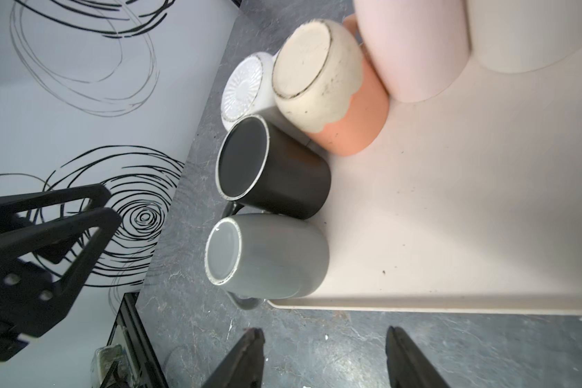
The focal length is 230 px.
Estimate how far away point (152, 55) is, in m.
0.487
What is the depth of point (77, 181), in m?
0.458
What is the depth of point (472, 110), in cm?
19.9
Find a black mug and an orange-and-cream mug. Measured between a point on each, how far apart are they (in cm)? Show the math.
Black mug: pixel (271, 175), depth ≈ 20.2 cm
Orange-and-cream mug: pixel (330, 96), depth ≈ 18.7 cm
Offset in the image plane ≈ 7.8 cm
Depth offset = 20.2 - 18.7 = 1.5 cm
Total distance = √(offset in the image plane² + depth offset²) = √(7.8² + 1.5²) = 7.9 cm
